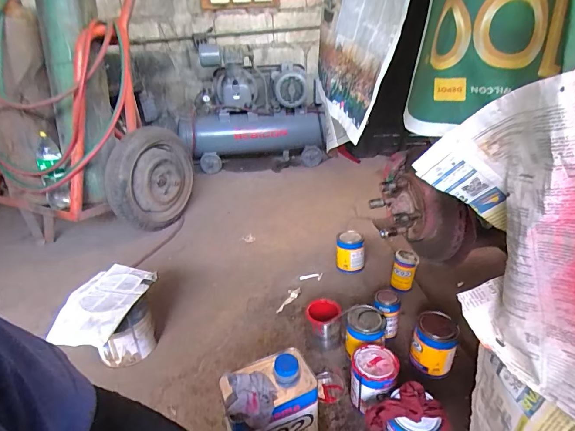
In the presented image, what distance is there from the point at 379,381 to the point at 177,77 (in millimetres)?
2556

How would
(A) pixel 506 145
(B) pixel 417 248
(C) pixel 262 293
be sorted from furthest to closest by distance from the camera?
(C) pixel 262 293
(B) pixel 417 248
(A) pixel 506 145

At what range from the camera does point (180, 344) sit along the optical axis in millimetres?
1083

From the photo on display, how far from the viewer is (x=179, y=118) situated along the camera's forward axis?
2662 mm

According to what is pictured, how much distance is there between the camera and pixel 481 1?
11.38 inches

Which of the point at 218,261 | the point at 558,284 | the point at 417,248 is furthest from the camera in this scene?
the point at 218,261

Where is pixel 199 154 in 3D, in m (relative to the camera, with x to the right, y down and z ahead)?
(-0.647, -0.450, 2.564)

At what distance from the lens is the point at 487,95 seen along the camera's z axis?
329 mm

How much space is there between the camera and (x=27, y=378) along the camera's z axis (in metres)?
0.240

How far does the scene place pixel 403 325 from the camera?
110.8cm

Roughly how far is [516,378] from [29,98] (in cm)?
192.3

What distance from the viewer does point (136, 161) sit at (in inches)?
61.04

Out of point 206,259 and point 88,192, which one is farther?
point 88,192

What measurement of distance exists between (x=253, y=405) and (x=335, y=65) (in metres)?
0.602

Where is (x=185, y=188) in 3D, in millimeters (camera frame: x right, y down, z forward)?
(-526, -137, 1789)

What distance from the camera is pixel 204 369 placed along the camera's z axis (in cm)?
97.2

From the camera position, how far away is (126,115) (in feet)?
6.425

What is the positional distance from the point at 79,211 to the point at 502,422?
1.604 metres

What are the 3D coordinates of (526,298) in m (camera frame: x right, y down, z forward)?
(0.214, 0.074, 0.315)

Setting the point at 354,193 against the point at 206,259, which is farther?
the point at 354,193

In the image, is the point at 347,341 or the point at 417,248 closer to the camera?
the point at 417,248

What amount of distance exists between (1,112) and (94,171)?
16.72 inches

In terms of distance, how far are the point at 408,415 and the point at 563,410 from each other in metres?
0.445
